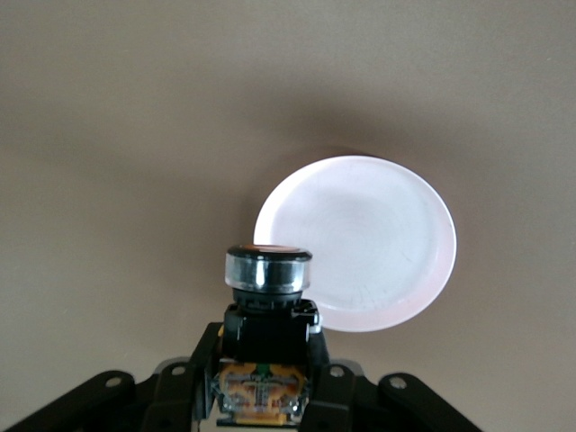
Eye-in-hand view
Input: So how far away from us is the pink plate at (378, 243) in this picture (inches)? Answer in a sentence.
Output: Looking through the camera, the pink plate at (378, 243) is about 13.1 in away.
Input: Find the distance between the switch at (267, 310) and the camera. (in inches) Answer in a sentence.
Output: The switch at (267, 310) has a depth from the camera of 5.5 in.
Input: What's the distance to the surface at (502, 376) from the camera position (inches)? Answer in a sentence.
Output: The range from the camera to the surface at (502, 376) is 14.9 in.
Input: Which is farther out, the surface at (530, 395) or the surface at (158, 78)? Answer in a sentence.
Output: Between the surface at (158, 78) and the surface at (530, 395), the one that lies farther from the camera is the surface at (530, 395).
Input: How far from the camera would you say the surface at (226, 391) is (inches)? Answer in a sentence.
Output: Seen from the camera, the surface at (226, 391) lies at a depth of 5.2 in.
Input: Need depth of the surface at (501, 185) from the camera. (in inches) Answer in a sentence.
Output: In this image, the depth of the surface at (501, 185) is roughly 11.7 in.
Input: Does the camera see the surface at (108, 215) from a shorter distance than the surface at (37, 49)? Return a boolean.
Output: False
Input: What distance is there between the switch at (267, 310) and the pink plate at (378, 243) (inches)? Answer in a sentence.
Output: The distance separating the switch at (267, 310) and the pink plate at (378, 243) is roughly 8.4 in.
